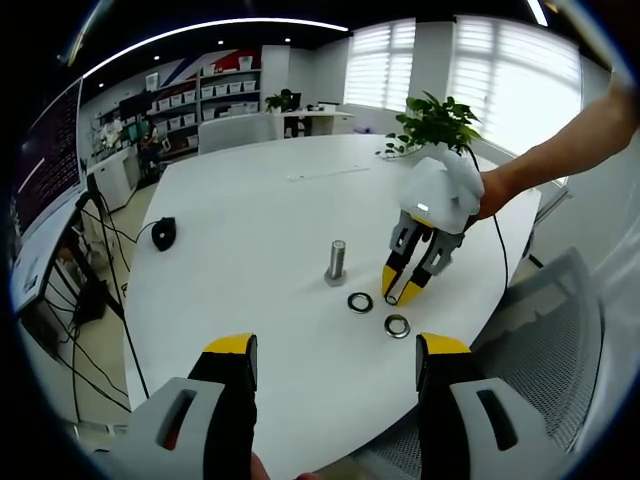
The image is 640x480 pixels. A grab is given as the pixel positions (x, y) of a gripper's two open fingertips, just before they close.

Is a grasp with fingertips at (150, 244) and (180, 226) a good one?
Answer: Yes

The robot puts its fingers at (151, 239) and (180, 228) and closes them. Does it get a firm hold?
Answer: Yes

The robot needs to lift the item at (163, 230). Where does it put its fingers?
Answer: [[150, 240], [179, 228]]

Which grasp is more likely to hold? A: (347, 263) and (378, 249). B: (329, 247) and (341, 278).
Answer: B

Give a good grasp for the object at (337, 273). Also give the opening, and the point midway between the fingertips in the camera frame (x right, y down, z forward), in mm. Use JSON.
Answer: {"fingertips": [[323, 250], [350, 274]], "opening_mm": 57, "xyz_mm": [9, 23, 293]}

